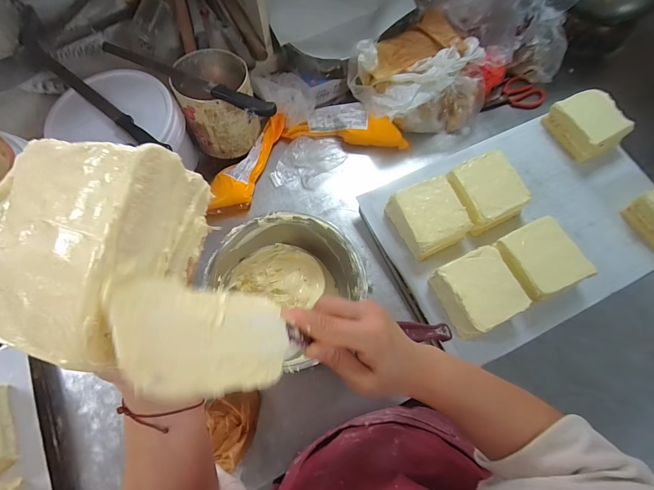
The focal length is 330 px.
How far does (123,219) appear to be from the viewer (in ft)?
0.594

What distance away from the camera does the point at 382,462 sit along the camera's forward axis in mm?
375

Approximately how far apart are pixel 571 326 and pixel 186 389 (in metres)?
1.516

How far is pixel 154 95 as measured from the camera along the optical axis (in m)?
0.615

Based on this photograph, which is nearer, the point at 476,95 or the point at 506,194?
the point at 506,194

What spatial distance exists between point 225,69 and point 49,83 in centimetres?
36.1

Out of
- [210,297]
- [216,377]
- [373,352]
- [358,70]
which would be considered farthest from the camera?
[358,70]

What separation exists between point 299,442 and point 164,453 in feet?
1.160

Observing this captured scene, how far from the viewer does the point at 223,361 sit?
19.7 cm

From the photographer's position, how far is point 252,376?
0.680ft

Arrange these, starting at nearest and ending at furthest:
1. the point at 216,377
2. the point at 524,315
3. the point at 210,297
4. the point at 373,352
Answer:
the point at 216,377 → the point at 210,297 → the point at 373,352 → the point at 524,315

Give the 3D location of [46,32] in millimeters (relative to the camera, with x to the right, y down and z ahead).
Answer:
(-577, -435, 700)

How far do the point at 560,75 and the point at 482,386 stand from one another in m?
0.984

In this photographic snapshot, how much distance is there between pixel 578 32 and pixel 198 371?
1.156 metres

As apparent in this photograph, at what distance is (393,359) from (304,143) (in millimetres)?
607

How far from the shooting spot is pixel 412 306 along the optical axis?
0.622 meters

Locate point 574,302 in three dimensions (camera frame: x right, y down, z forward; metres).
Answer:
(0.475, 0.112, 0.620)

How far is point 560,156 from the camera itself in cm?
72.2

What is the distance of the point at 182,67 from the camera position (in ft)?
2.111

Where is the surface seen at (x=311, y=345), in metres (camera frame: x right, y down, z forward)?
(-0.012, 0.078, 0.253)

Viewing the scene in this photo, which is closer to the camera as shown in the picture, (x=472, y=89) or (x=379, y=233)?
(x=379, y=233)

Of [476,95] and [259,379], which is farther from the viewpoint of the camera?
[476,95]

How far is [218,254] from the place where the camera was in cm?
56.7
